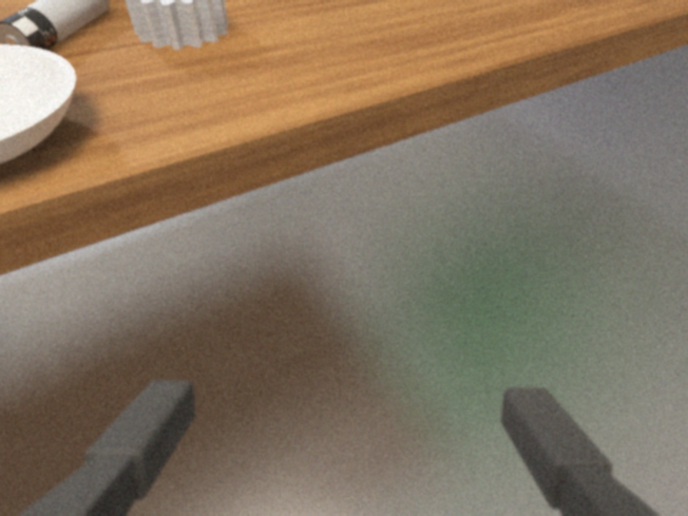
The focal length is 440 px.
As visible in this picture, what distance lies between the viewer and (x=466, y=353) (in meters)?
0.841

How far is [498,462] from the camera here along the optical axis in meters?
0.713

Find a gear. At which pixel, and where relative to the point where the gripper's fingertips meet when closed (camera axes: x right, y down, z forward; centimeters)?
(178,22), offset (-8.5, -15.1, 13.3)

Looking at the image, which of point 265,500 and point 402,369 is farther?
point 402,369

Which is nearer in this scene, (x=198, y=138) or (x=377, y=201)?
(x=198, y=138)

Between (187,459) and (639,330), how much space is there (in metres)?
0.885

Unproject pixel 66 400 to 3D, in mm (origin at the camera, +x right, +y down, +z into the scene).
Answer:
(-471, 243, 753)

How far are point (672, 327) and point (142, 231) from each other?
3.802 feet

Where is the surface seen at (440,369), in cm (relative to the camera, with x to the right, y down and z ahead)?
(18.0, 20.6, 81.8)

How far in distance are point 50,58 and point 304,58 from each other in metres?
0.114

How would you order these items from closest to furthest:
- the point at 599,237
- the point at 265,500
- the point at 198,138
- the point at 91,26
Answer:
the point at 198,138, the point at 91,26, the point at 265,500, the point at 599,237

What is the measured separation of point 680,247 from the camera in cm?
105.1

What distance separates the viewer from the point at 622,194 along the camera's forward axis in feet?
3.848

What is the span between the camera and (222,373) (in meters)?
0.796

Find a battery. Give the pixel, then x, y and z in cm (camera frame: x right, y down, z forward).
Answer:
(48, 22), at (-14.5, -11.6, 21.7)

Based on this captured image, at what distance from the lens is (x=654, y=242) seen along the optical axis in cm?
105.7

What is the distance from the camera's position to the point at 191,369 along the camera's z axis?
79.9 cm

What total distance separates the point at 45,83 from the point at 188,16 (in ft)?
0.255

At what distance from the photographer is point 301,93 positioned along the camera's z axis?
0.207 m
